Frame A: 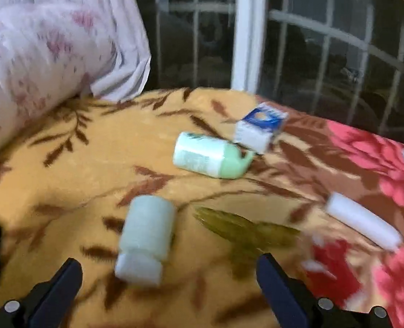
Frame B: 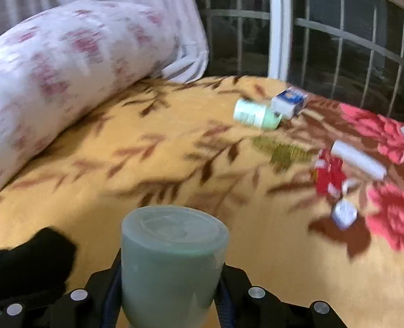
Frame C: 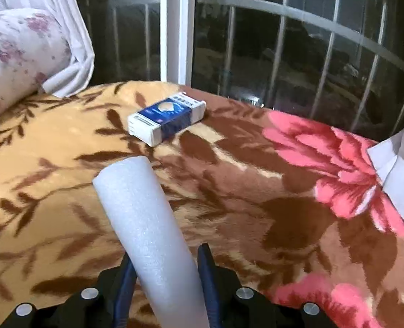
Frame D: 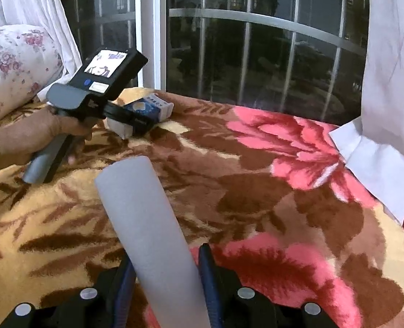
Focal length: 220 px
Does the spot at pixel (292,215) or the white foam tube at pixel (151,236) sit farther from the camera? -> the spot at pixel (292,215)
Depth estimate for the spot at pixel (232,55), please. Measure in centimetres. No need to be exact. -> 51 cm
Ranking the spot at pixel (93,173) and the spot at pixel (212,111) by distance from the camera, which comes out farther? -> the spot at pixel (212,111)
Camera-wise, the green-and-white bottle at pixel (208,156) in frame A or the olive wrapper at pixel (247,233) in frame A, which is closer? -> the olive wrapper
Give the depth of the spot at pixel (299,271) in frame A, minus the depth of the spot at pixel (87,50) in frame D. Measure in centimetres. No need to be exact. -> -44 cm
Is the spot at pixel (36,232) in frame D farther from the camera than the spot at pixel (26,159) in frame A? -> no
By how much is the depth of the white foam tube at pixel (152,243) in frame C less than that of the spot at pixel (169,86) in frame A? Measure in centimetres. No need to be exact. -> 54 cm
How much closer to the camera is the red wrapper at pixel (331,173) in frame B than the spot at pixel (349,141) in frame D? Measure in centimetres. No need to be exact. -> 7 cm
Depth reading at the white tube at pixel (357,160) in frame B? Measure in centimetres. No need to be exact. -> 33 cm
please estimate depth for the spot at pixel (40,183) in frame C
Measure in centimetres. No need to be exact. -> 24 cm
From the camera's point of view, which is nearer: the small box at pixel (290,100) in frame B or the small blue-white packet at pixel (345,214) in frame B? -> the small blue-white packet
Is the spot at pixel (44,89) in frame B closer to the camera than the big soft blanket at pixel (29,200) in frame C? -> no
